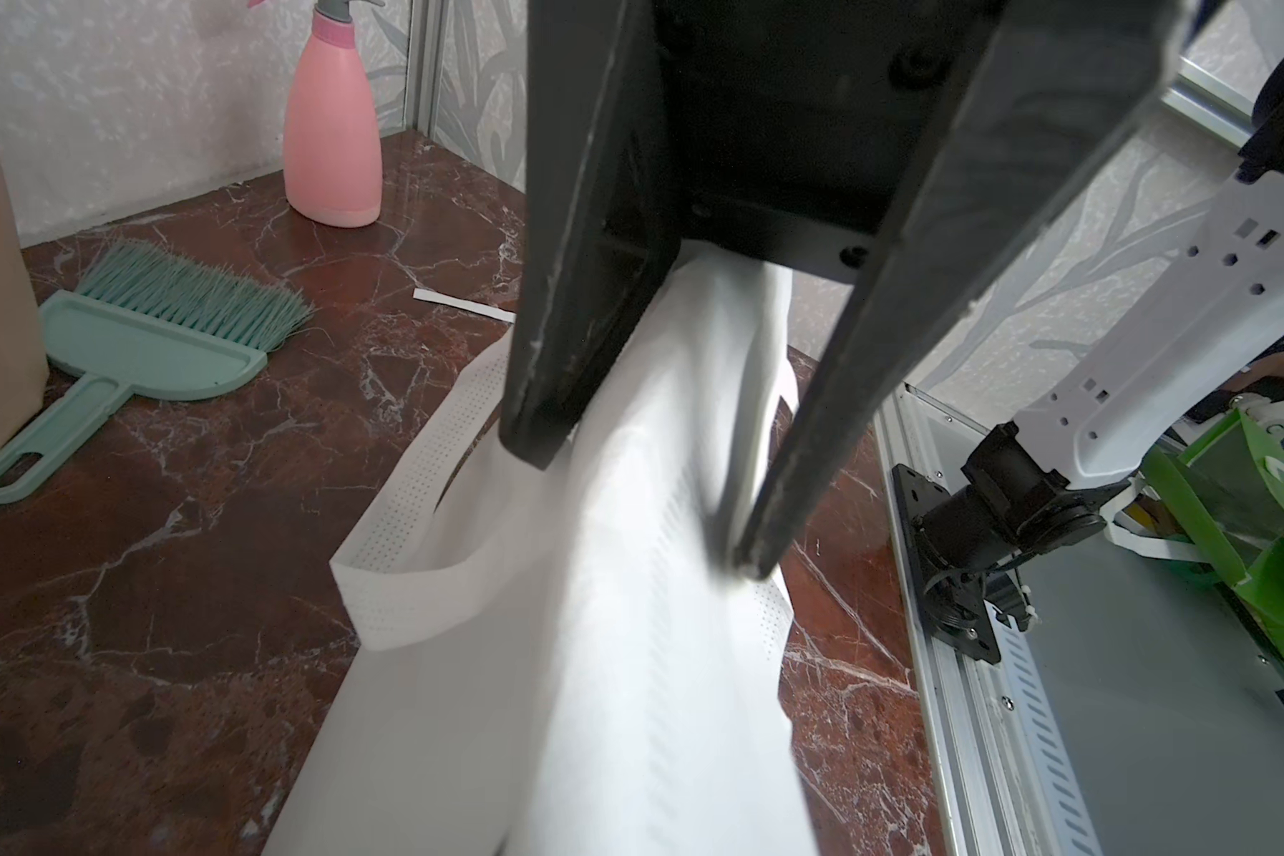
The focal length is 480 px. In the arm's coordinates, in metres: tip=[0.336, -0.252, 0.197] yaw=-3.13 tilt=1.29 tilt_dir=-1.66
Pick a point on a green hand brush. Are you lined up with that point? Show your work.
Green hand brush: at (167, 329)
Going straight down, the gripper lands at: (465, 846)
Gap right in the picture: about -0.243 m
Gap up in the picture: about 0.238 m
Picture right, in the arm's axes = (cos(yaw), sin(yaw)) = (cos(-3.13), sin(-3.13)) = (-1.000, -0.012)
Picture up, in the arm's axes = (-sin(yaw), cos(yaw)) = (0.012, -1.000)
Move = gap right * picture right + gap up * picture up = -0.243 * (-1.000, -0.012) + 0.238 * (0.012, -1.000) = (0.246, -0.235) m
Goal = tip + move = (0.336, -0.252) + (0.246, -0.235) = (0.582, -0.487) m
Distance to move = sqrt(0.246^2 + (-0.235)^2) = 0.340 m
Lined up (within 0.02 m)? 0.340 >= 0.02, so no
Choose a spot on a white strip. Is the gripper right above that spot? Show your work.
White strip: at (478, 308)
Going straight down, the gripper lands at: (465, 846)
Gap right in the picture: about -0.061 m (measured parallel to the ground, though from here the point appears right of the landing spot)
Gap up in the picture: about 0.377 m
Picture right, in the arm's axes = (cos(yaw), sin(yaw)) = (cos(-3.13), sin(-3.13)) = (-1.000, -0.012)
Picture up, in the arm's axes = (-sin(yaw), cos(yaw)) = (0.012, -1.000)
Move = gap right * picture right + gap up * picture up = -0.061 * (-1.000, -0.012) + 0.377 * (0.012, -1.000) = (0.066, -0.376) m
Goal = tip + move = (0.336, -0.252) + (0.066, -0.376) = (0.402, -0.628) m
Distance to move = sqrt(0.066^2 + (-0.376)^2) = 0.382 m
Lined up (within 0.02 m)? 0.382 >= 0.02, so no
